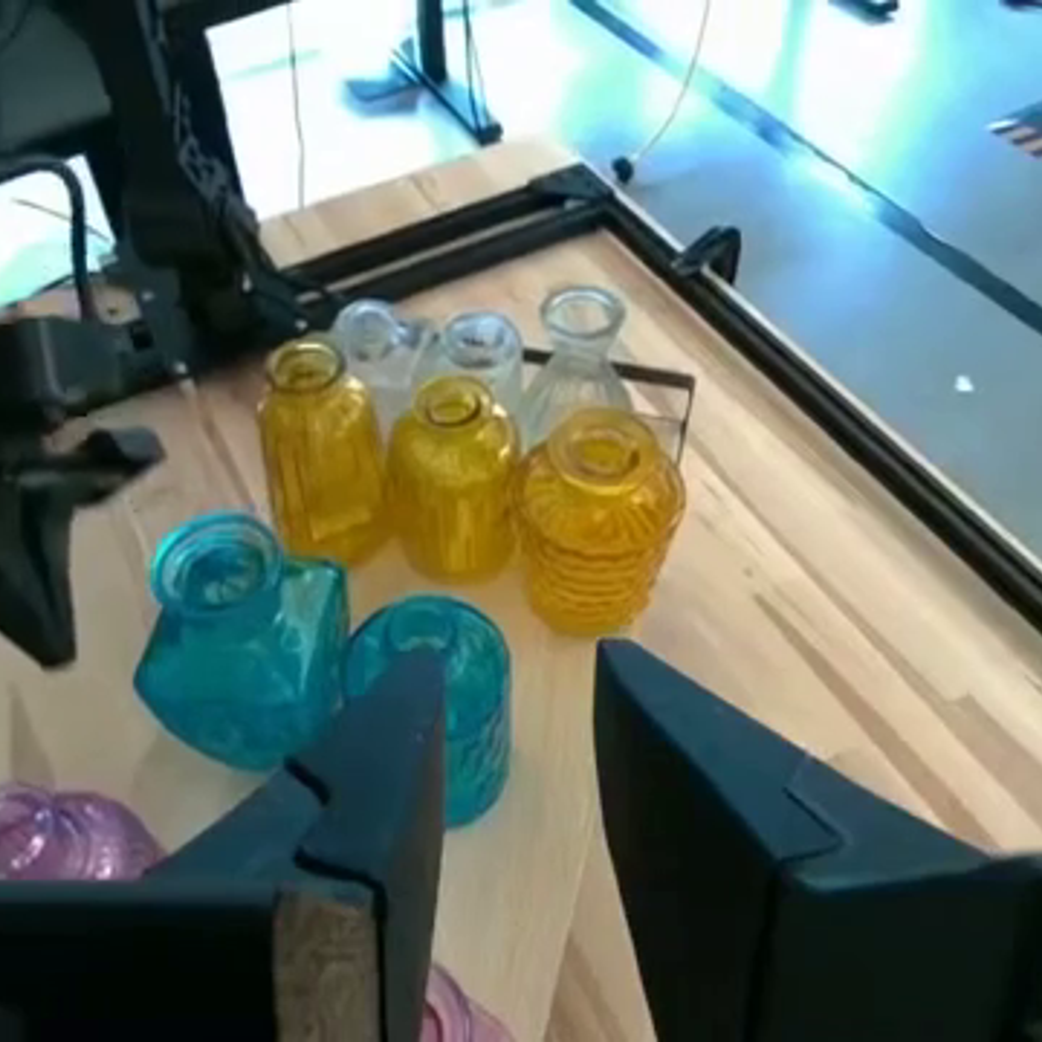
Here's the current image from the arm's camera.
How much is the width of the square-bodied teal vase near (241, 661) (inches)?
2.7 inches.
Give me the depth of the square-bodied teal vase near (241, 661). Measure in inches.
12.9 inches.
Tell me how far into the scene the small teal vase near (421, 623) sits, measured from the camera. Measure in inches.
13.4 inches.
